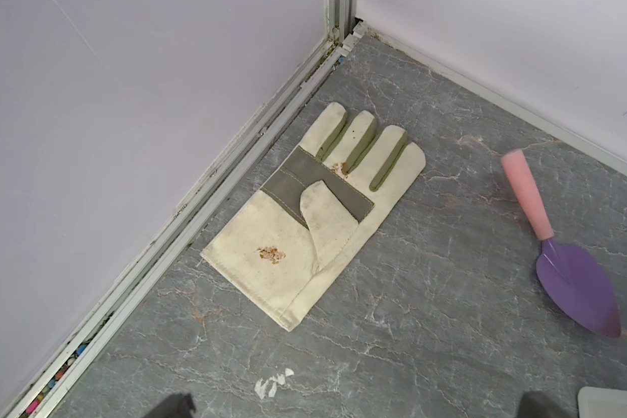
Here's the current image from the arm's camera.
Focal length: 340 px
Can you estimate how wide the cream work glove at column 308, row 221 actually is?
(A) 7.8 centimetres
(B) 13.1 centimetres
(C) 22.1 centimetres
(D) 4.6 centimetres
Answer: B
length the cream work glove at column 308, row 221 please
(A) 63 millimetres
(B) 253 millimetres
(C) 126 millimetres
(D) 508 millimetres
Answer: B
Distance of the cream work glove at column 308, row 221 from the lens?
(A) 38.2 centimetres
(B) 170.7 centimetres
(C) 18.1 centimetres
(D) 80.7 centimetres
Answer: A
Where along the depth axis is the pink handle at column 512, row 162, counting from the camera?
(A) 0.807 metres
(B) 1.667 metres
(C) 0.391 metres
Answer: C
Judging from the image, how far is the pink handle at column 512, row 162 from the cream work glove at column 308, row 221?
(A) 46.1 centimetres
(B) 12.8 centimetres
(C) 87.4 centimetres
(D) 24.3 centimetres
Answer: D
